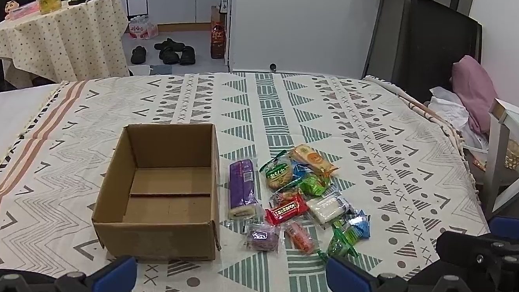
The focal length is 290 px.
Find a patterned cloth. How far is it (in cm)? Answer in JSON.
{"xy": [401, 171], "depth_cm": 54.7}
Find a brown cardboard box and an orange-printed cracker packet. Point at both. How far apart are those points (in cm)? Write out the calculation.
Brown cardboard box: pixel (155, 208), depth ≈ 45.8 cm
Orange-printed cracker packet: pixel (301, 153), depth ≈ 53.9 cm
Gap across the image ≈ 27.2 cm
Depth gap = 53.9 - 45.8 = 8.1 cm
Total distance = √(gap across the image² + depth gap²) = √(27.2² + 8.1²) = 28.4 cm
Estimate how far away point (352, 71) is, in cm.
178.1
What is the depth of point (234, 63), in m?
1.795
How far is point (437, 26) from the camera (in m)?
0.687
